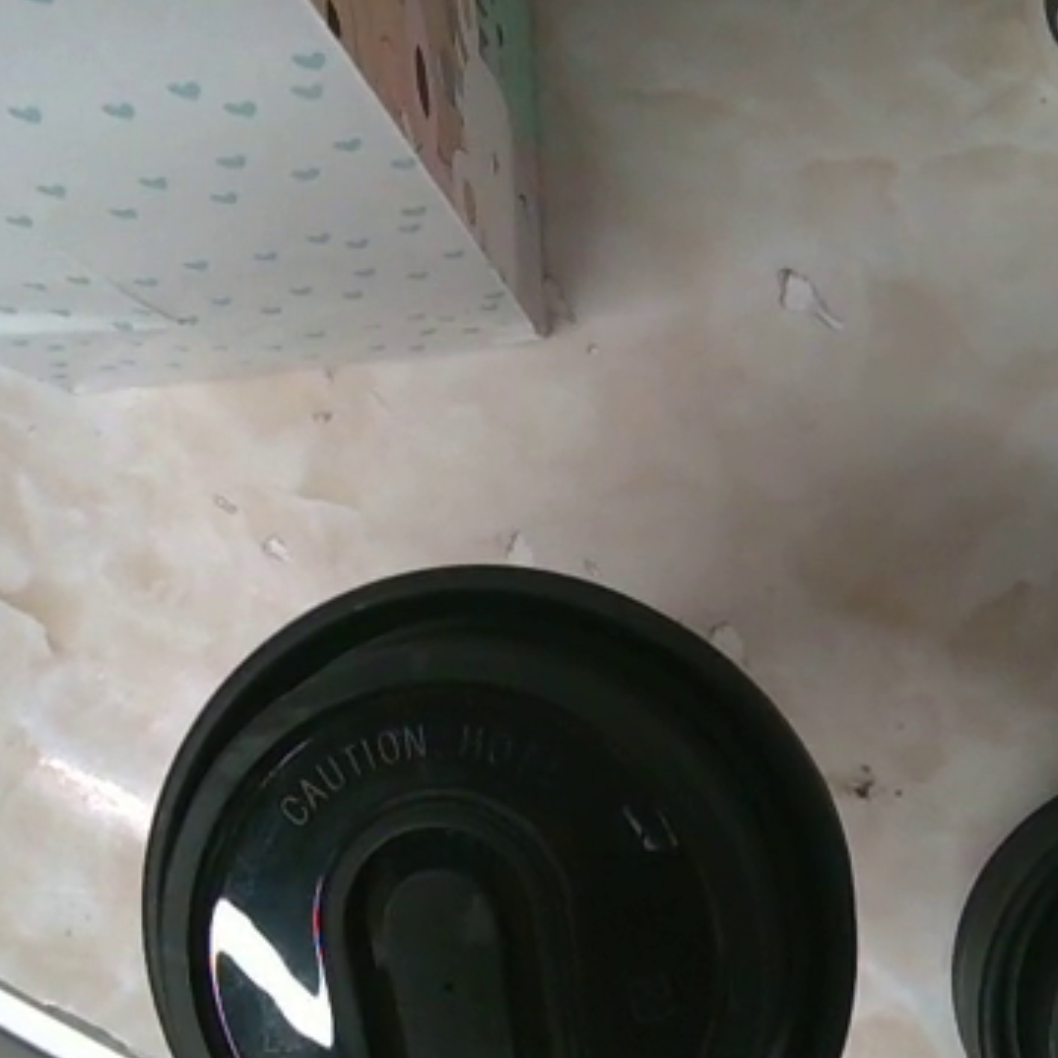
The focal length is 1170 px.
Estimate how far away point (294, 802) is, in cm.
13.0
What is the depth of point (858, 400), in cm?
23.6
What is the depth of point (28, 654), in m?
0.270
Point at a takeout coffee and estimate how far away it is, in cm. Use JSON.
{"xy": [500, 926], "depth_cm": 12.5}
